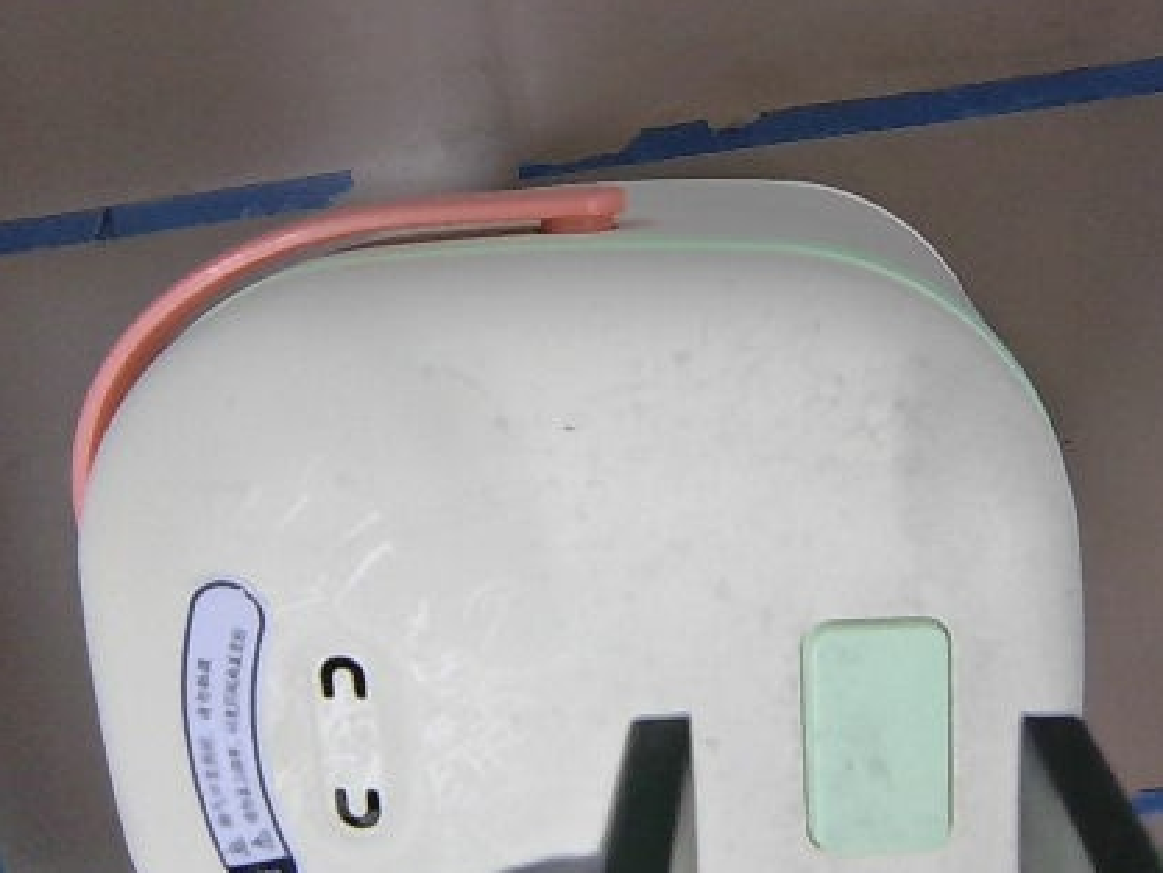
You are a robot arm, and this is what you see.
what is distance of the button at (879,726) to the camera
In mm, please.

roughly 223 mm

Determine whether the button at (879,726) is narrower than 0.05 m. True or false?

true

